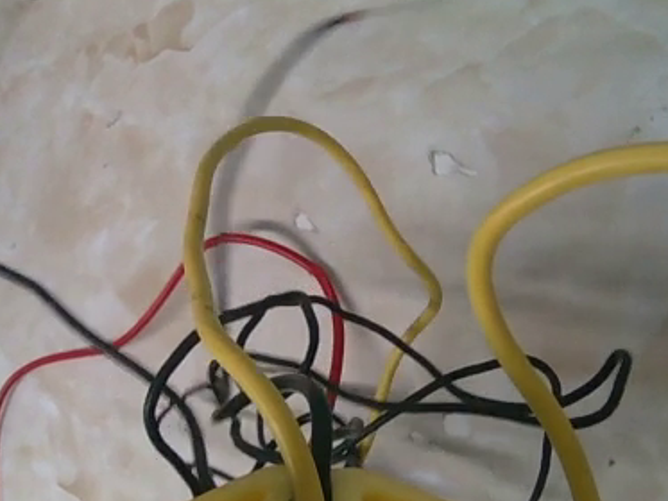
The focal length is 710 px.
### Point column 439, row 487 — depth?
About 18.3cm from the camera.

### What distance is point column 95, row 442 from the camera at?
Point column 95, row 442 sits about 26.6cm away.

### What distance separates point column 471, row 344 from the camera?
18.6cm from the camera.

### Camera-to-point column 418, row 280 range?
About 20.0cm from the camera.

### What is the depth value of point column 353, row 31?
The camera is 23.6cm from point column 353, row 31.

